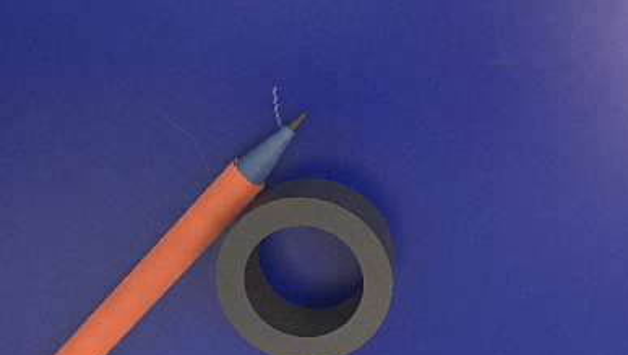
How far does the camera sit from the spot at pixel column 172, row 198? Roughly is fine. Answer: 24 centimetres
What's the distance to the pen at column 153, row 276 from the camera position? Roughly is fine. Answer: 24 centimetres
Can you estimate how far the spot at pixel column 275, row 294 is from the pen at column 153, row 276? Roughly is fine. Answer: 3 centimetres
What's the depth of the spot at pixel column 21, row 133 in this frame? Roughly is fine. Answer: 24 centimetres
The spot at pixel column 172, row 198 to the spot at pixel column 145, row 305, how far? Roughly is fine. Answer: 3 centimetres
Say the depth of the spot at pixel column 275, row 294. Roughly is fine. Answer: 24 centimetres
